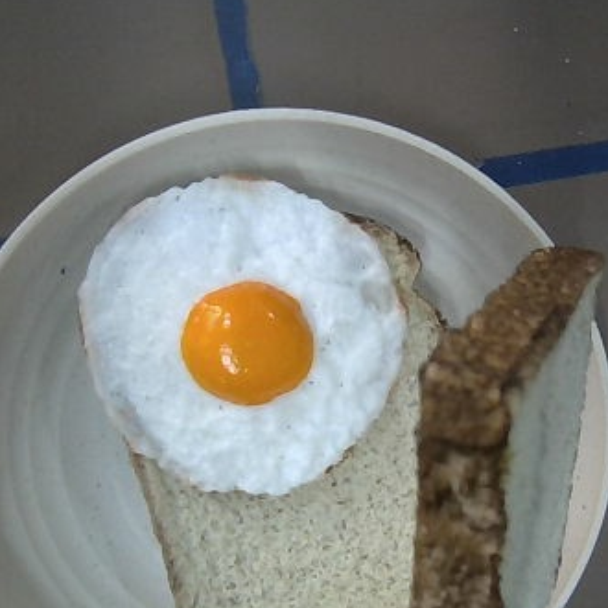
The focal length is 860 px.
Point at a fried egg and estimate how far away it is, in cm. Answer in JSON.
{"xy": [245, 319], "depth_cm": 23.9}
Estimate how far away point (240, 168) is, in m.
0.248
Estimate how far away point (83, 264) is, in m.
0.242
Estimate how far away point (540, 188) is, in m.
0.282
